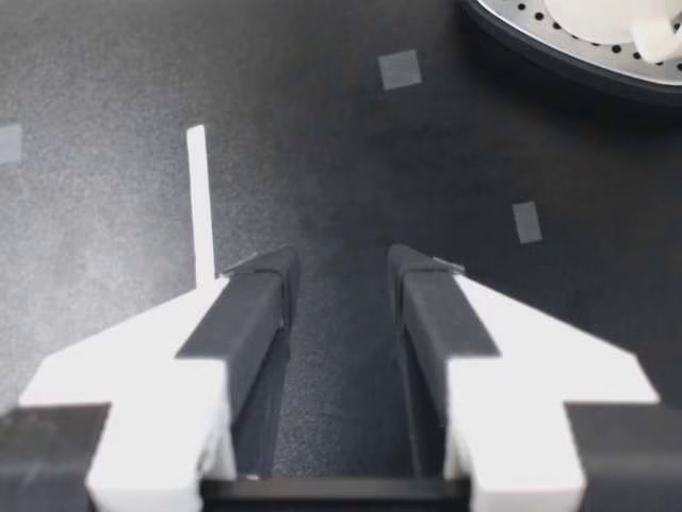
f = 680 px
Figure out the depth difference between the surface at (385, 25) and the closer surface at (597, 43)
Measure in inches.
2.2in
Depth to the surface at (262, 238), please. Measure in inches.
13.0in
What depth does the camera see the surface at (44, 202) at in inches?
13.8in
How far into the scene is the surface at (494, 108), counting from the camera in inches?
12.9in
How far away does the surface at (605, 20) sit from the point where this was shot in inches?
11.5in
What's the distance from my viewpoint to the surface at (444, 106) in inches?
13.1in
How distant is the surface at (385, 25) from the surface at (262, 238) in inches?
5.0in
